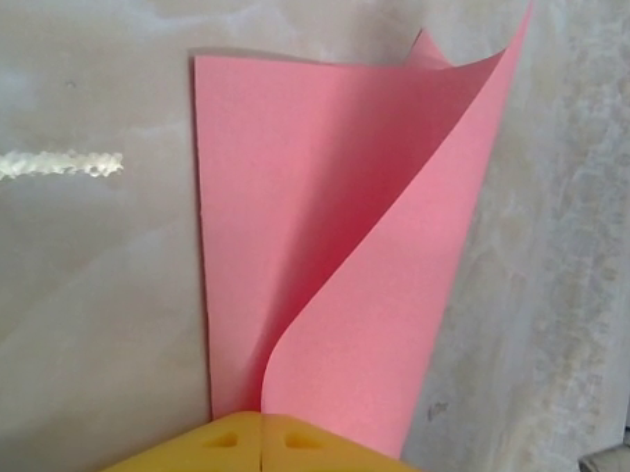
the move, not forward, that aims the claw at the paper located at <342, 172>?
1.4 cm to the right, 4.0 cm up.
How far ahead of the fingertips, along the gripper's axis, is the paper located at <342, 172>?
2.3 cm.
